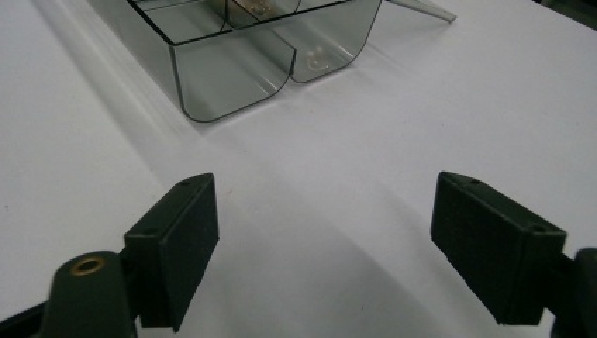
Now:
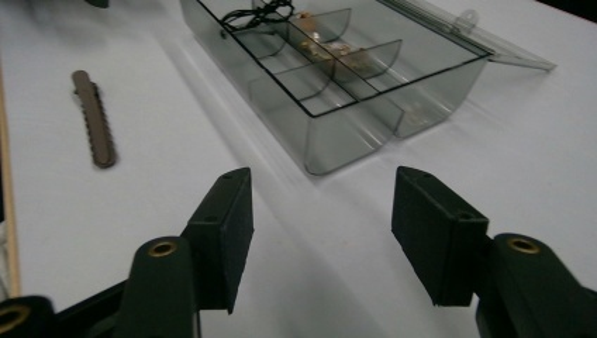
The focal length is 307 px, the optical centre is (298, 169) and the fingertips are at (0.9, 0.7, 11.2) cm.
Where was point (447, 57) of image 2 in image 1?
out of view
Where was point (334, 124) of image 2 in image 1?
[208, 59]
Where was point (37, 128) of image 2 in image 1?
out of view
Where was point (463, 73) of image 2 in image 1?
[360, 12]
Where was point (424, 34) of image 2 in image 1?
out of view
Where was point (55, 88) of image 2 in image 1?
out of view
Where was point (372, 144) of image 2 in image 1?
[267, 88]
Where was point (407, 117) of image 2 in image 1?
[308, 61]
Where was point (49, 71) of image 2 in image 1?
out of view
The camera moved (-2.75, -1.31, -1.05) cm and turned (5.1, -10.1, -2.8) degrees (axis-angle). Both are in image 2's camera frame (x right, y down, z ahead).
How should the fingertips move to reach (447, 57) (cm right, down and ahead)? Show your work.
In image 1: out of view, so can't triangulate
Depth ≈ 19.3 cm
Right of the camera = (x - centre x) * depth / focal length = (447 - 298) * 19.3 / 307 = 9.4 cm
Down from the camera = (y - centre y) * depth / focal length = (57 - 169) * 19.3 / 307 = -7.0 cm
Offset = (right, down, depth) - fingertips = (9.4, -7.0, 19.3) - (0.9, 0.7, 11.2) = (8.5, -7.7, 8.1) cm
Would closing now pinch that exact spot? no
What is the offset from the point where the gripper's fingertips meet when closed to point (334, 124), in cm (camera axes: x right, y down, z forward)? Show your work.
In image 1: (208, 59)
Lens distortion: small
Without the rotation = (208, 59) rotated by (-5.1, 10.1, 2.8) degrees = (271, 89)
Parallax in x = 271 - 334 = -63 px
Pixels from centre = 271 - 298 = -27 px
Depth = (focal length * move right - pixels from centre * move ahead) / parallax = (307 * (-2.75) - (-27) * (-1.05)) / (-63) = (-844.25 - 28.35) / (-63) = -872.6 / (-63) = 13.9 cm
Right of the camera = (x - centre x) * depth / focal length = (334 - 298) * 13.9 / 307 = 1.6 cm
Down from the camera = (y - centre y) * depth / focal length = (124 - 169) * 13.9 / 307 = -2.0 cm
Offset = (right, down, depth) - fingertips = (1.6, -2.0, 13.9) - (0.9, 0.7, 11.2) = (0.7, -2.7, 2.7) cm
Would closing now pinch that exact spot? no
